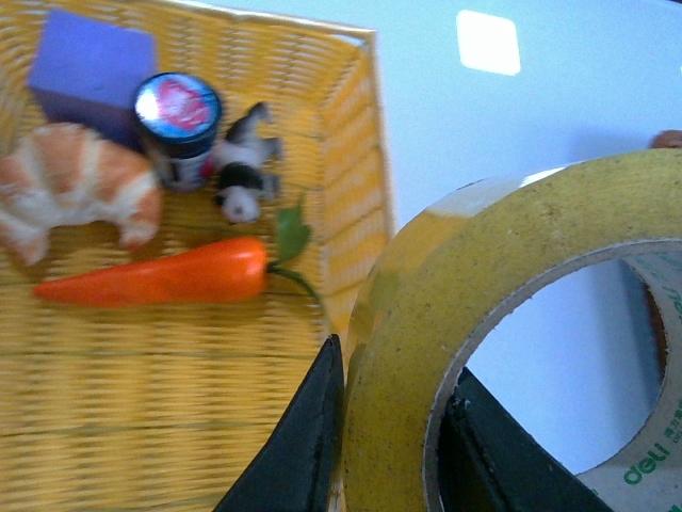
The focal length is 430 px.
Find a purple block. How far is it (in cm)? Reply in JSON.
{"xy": [91, 64], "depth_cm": 24.6}
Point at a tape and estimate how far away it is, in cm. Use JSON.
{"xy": [501, 239], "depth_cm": 7.2}
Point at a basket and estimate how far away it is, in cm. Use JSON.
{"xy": [141, 408], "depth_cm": 26.0}
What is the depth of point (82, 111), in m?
0.249
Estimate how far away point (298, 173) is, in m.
0.331
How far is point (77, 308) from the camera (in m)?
0.267
